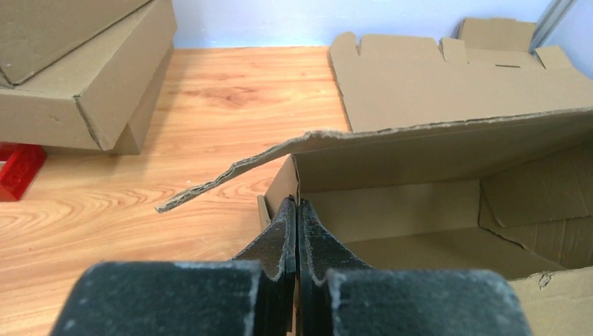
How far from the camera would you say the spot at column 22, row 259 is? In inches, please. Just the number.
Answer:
11
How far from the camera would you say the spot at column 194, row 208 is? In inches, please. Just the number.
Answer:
13
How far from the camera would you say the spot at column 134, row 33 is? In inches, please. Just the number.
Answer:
13
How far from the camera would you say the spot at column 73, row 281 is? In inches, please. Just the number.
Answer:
11
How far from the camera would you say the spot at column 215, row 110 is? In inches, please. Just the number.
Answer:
17
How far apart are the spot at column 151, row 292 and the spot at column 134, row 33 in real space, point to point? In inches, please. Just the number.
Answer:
15
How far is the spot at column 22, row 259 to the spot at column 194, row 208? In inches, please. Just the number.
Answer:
6
